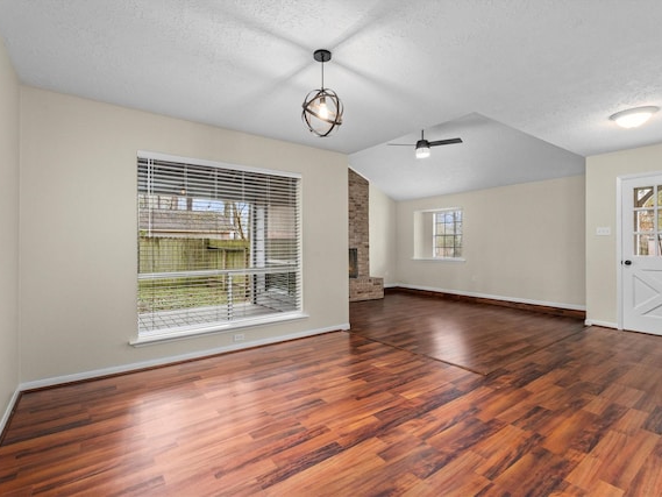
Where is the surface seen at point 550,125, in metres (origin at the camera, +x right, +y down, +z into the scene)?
(2.35, -1.32, 3.68)

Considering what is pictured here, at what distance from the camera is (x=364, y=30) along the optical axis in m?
2.10

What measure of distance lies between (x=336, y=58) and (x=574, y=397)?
9.97 feet

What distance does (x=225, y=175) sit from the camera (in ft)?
12.6

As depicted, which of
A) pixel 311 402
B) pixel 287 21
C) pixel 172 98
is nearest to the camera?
pixel 287 21

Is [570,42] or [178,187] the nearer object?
[570,42]

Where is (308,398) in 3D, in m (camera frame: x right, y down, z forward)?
(-0.16, 1.14, 2.66)

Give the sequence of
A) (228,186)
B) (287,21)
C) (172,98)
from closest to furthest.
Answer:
1. (287,21)
2. (172,98)
3. (228,186)

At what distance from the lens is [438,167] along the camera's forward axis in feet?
21.5

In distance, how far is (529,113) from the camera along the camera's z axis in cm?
336

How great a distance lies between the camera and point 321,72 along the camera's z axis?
2.61 meters

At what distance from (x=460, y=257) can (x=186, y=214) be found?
5875 mm

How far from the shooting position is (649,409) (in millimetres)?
2415

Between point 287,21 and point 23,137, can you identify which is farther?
point 23,137

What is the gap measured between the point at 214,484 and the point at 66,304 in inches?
86.4

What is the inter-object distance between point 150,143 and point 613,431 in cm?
428

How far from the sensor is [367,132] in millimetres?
3919

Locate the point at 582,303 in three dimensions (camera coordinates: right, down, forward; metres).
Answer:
(4.06, 0.88, 5.56)

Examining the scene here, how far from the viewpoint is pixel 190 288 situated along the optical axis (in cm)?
370

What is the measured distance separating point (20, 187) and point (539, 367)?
4724 millimetres

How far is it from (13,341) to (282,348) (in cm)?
227

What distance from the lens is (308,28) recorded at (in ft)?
6.84

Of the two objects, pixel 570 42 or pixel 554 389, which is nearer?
pixel 570 42
